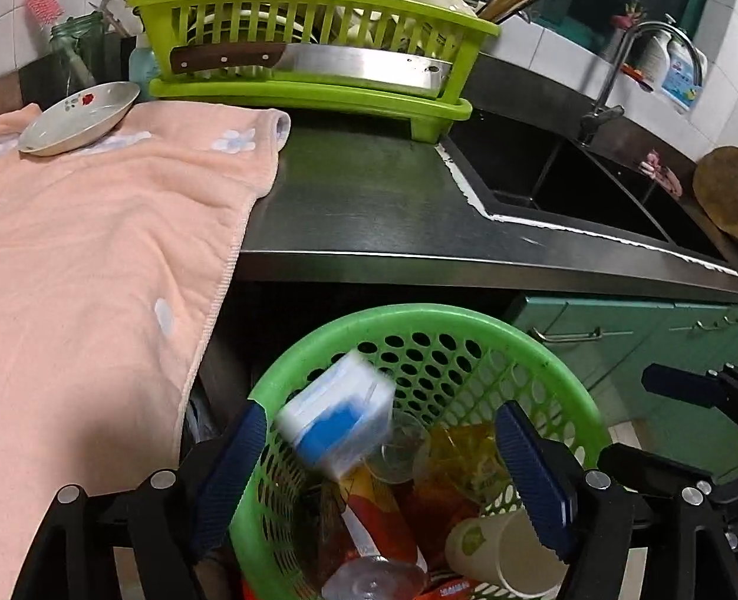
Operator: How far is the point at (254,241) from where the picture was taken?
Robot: 25 centimeters
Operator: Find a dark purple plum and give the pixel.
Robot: The camera can't see the dark purple plum from here.
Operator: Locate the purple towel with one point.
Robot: No purple towel in view, so I can't say.
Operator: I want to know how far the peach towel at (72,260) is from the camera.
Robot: 19 centimeters
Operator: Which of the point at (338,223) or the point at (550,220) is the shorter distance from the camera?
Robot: the point at (338,223)
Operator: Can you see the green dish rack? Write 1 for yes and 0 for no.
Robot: 1
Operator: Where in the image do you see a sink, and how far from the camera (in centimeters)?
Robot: (567,183), 70 centimeters
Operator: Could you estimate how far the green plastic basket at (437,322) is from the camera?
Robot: 28 centimeters
